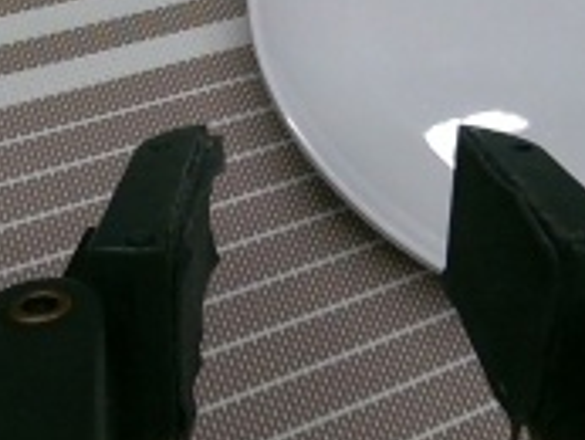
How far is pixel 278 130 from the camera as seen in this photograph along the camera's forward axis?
0.221 meters

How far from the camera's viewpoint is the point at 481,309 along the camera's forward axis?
9.1 centimetres

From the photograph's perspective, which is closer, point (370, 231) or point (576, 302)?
point (576, 302)

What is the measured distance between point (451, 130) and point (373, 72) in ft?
0.098

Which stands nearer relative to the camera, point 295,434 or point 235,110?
point 295,434

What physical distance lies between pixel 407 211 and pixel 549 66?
0.082 m

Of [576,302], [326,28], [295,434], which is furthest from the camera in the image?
[326,28]

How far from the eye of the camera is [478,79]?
0.765 feet

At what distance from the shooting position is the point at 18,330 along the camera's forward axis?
6.6 cm

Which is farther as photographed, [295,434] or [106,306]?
[295,434]

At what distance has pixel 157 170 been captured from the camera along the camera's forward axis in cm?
9.0

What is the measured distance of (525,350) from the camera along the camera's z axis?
8.1 centimetres

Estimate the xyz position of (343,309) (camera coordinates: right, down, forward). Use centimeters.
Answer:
(1.3, 2.4, 20.2)

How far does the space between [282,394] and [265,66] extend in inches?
3.52

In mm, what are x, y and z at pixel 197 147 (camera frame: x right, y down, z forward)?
(-12, -10, 96)

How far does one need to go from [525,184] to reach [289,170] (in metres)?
0.136

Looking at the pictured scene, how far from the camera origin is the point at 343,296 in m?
0.203

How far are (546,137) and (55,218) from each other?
14.8 centimetres

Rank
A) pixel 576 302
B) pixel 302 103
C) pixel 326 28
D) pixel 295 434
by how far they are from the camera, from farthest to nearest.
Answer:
pixel 326 28 > pixel 302 103 > pixel 295 434 > pixel 576 302

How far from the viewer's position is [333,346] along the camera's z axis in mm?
197

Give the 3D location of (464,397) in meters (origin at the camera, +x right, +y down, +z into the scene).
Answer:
(0.045, 0.046, 0.197)

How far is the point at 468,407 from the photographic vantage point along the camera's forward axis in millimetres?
196

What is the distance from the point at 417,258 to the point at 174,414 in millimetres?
140
